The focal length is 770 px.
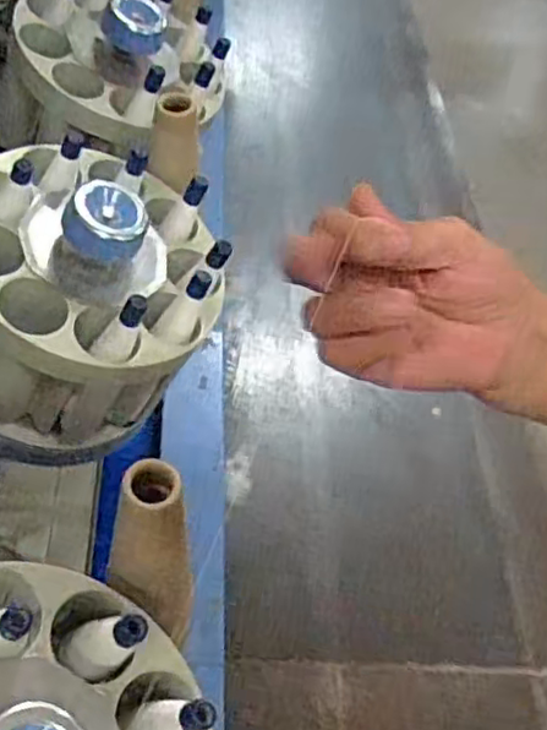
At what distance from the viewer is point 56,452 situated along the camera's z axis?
28.15 inches

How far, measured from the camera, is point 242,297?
1670 millimetres

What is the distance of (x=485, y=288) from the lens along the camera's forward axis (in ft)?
1.198

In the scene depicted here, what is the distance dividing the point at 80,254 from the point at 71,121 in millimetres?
209

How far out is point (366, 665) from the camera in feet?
4.051

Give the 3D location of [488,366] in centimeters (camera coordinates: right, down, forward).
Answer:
(10.1, 0.0, 38.4)

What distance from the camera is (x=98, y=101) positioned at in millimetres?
758

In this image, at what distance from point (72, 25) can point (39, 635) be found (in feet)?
2.097

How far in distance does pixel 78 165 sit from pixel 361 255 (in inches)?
16.95

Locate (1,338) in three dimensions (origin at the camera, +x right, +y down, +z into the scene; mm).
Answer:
(-216, -21, 583)

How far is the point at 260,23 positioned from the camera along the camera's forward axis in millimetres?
2120

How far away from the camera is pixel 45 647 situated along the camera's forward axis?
46.9 centimetres

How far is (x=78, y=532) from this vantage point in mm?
1144

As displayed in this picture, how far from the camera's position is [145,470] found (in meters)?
0.498

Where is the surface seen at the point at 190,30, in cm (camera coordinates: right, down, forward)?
(-9.8, -38.6, 86.5)
